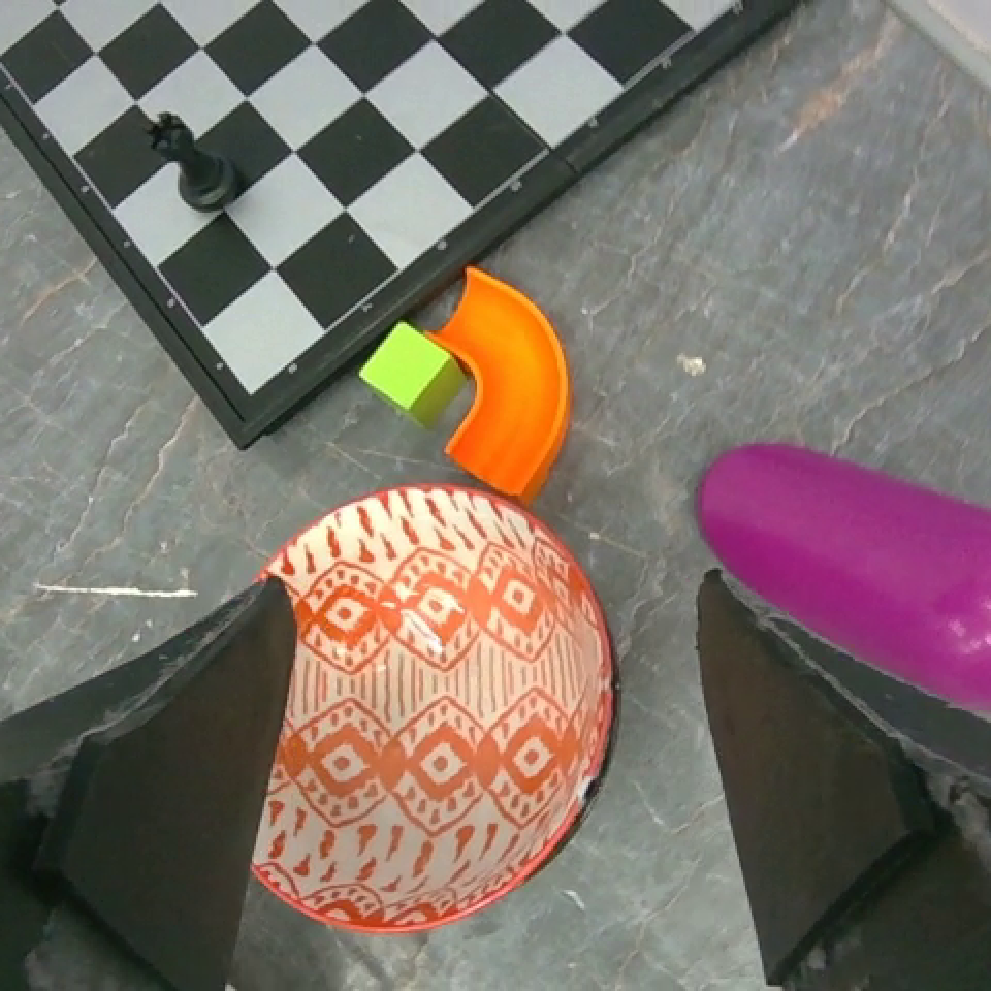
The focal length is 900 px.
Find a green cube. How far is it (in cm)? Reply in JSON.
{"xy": [413, 372], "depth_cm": 31.1}
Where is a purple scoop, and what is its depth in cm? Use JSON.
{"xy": [911, 572], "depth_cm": 25.9}
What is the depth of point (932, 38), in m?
0.335
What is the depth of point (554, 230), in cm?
34.2
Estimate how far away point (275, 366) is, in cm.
32.6
